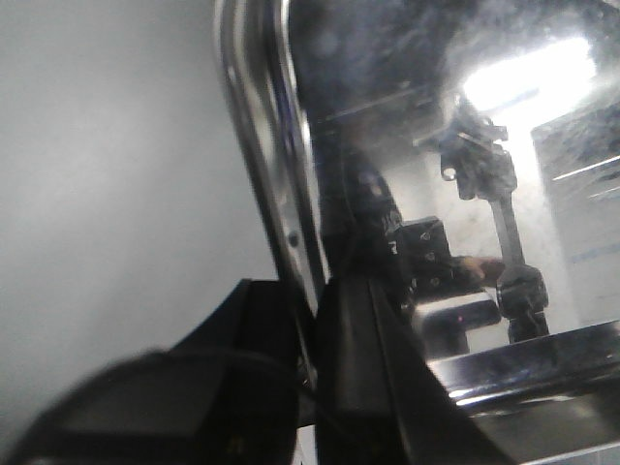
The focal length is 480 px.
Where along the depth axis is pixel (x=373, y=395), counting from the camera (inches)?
About 2.8 inches.
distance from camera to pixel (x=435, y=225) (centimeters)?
About 15.6 centimeters.
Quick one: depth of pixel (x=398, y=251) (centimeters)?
About 15.9 centimeters.
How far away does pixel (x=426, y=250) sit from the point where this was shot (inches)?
About 6.3 inches.
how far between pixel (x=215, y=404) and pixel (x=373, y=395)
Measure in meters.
About 0.024 meters.
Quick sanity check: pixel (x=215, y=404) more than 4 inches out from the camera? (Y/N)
N.
